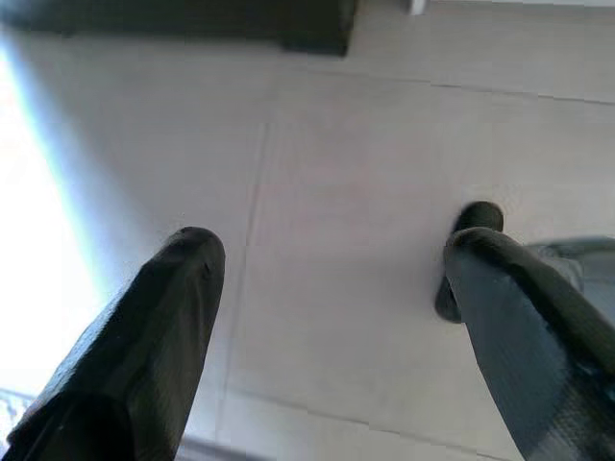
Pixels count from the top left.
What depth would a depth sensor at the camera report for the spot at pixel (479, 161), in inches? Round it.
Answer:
23 inches
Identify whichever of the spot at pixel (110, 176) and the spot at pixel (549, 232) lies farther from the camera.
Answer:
The spot at pixel (110, 176)
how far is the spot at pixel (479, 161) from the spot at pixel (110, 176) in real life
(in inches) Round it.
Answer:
28 inches
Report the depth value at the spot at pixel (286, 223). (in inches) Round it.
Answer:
25 inches
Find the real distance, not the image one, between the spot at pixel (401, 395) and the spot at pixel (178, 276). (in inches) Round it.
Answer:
24 inches
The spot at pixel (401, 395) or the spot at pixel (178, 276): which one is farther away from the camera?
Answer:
The spot at pixel (401, 395)
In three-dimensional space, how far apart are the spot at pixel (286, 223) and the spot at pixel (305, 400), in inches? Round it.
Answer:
11 inches
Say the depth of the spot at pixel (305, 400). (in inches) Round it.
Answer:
25 inches
